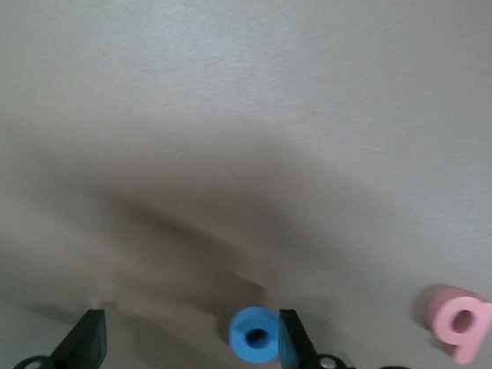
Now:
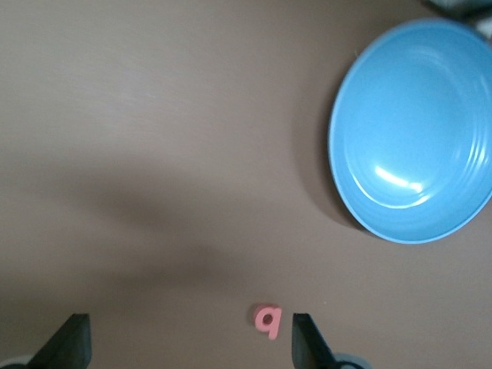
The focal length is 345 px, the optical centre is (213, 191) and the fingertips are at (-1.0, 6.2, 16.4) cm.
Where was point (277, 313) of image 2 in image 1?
[487, 312]
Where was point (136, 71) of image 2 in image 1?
out of view
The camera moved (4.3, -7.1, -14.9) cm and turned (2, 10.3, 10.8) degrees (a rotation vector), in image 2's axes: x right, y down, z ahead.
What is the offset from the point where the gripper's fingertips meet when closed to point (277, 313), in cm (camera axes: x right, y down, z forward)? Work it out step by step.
In image 1: (487, 312)
Lens distortion: small
With the camera's turn undone = (487, 312) rotated by (-2, -10.3, -10.8) degrees = (416, 268)
Shift in x = 416 - 277 = 139 px
Pixels from centre = 416 - 213 = 203 px
Depth = (focal length * move right - pixels from centre * move ahead) / shift = (345 * 4.3 - 203 * (-14.9)) / 139 = (1483.5 - (-3024.7)) / 139 = 4508.2 / 139 = 32.4 cm
Right of the camera: about 6.1 cm
Down from the camera: about 11.6 cm
Offset = (right, down, depth) - fingertips = (6.1, 11.6, 32.4) - (-1.0, 6.2, 16.4) = (7.1, 5.4, 16.0) cm
Is that point where the fingertips would close? no
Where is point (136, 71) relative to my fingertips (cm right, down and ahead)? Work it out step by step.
In image 1: out of view, so can't triangulate
Depth by eye: about 27.2 cm
Right of the camera = (x - centre x) * depth / focal length = (136 - 213) * 27.2 / 345 = -6.1 cm
Down from the camera = (y - centre y) * depth / focal length = (71 - 191) * 27.2 / 345 = -9.5 cm
Offset = (right, down, depth) - fingertips = (-6.1, -9.5, 27.2) - (-1.0, 6.2, 16.4) = (-5.1, -15.7, 10.8) cm
Is that point where the fingertips would close? no
